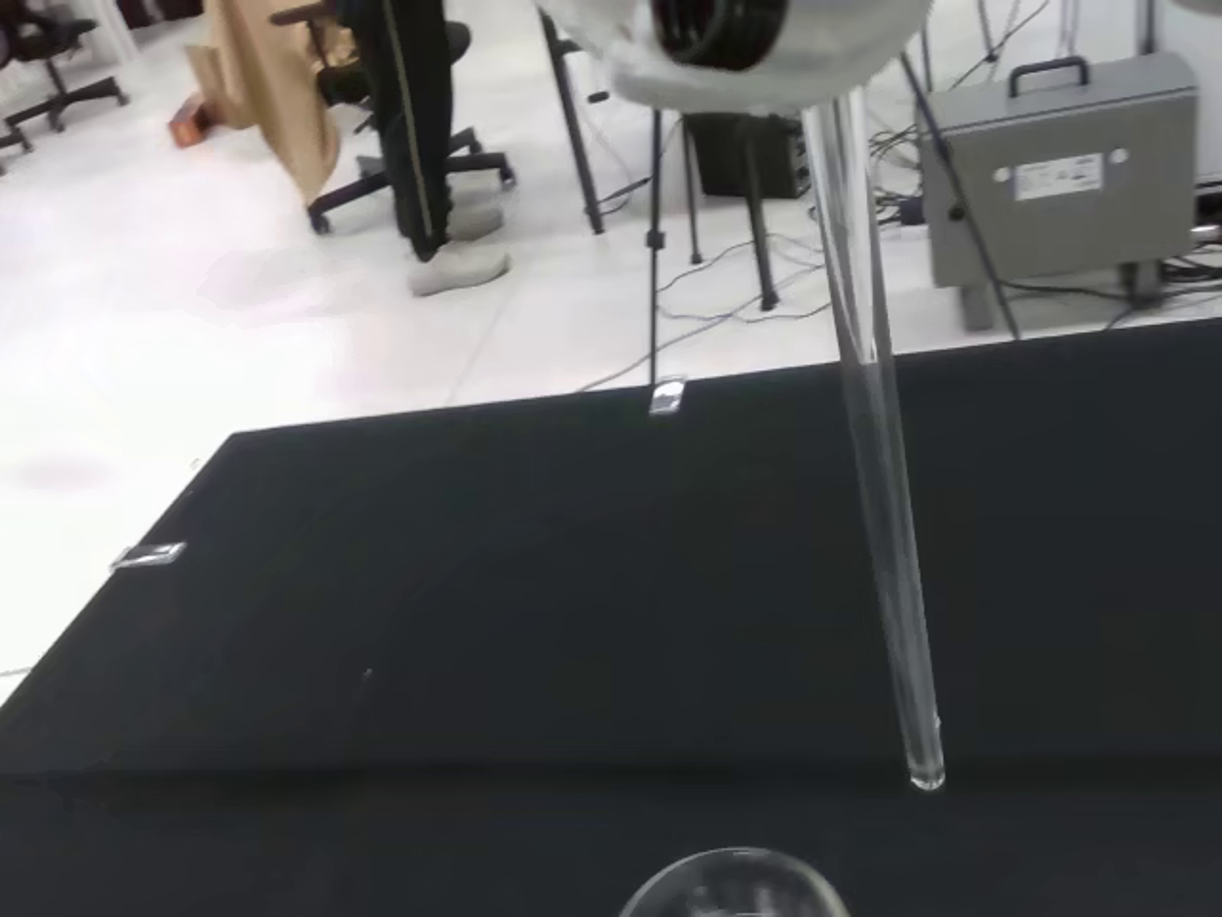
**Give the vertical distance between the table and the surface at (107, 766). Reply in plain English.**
It's 0.0 cm up.

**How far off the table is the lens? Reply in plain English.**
It's 37.9 cm up.

